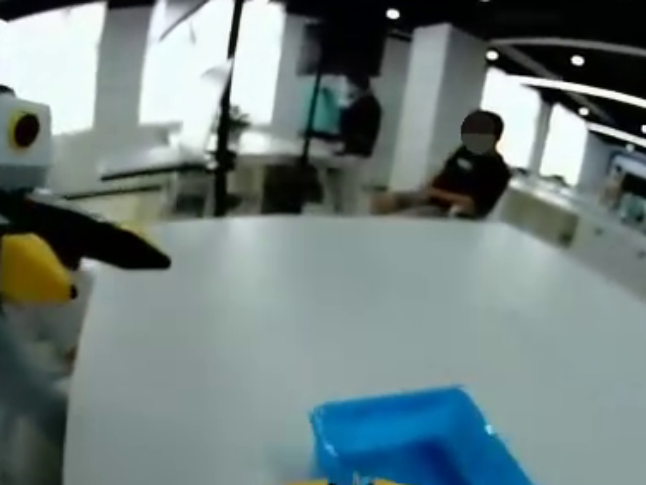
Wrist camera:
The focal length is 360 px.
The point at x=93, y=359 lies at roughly 12.1 in from the camera.
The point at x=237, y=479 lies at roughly 8.4 in from the camera.
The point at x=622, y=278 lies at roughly 74.3 in from the camera.
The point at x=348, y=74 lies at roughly 70.3 in from the camera.
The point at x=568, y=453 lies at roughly 9.7 in from the camera.
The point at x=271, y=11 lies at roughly 146.2 in from the camera.
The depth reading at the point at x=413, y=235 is 32.9 in.
